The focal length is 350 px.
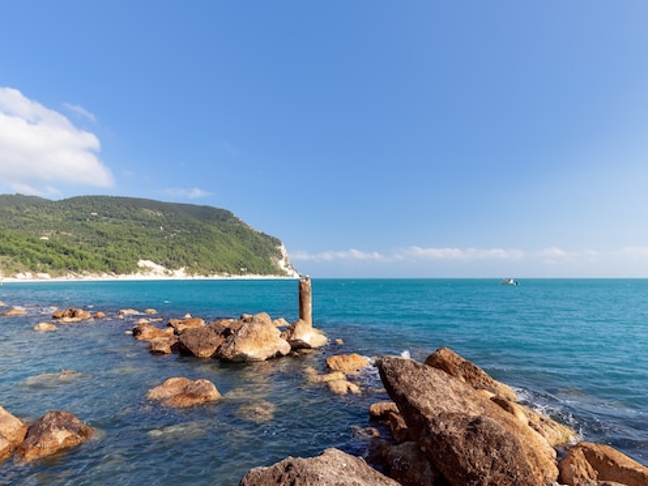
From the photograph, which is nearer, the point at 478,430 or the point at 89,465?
the point at 478,430

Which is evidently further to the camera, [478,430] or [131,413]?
[131,413]

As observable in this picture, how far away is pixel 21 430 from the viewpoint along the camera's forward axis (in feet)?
36.2

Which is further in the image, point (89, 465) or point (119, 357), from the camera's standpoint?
point (119, 357)

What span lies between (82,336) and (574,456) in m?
34.4

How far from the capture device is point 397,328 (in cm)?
4044

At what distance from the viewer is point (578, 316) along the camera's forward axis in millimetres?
54231

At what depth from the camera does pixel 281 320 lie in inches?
1391

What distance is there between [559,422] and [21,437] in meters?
20.4

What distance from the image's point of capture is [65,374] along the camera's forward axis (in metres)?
18.5

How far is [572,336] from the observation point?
36684 millimetres

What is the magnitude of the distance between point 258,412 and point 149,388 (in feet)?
20.7

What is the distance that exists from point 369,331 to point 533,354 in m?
15.4

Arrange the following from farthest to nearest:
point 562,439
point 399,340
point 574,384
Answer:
1. point 399,340
2. point 574,384
3. point 562,439

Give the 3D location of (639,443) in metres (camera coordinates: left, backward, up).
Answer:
(-11.74, -13.43, -7.56)

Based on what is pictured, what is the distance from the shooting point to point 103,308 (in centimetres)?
5291

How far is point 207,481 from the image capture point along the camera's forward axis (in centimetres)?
932

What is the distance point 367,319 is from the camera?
48564 millimetres

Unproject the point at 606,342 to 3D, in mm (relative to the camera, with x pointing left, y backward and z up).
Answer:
(-26139, -33542, -9468)

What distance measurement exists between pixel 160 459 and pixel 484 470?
904 centimetres

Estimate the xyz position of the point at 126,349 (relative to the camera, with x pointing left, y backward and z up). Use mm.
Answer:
(14788, -25198, -8054)

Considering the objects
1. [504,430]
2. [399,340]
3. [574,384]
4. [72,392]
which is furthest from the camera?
[399,340]

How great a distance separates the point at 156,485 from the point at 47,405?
9.05m
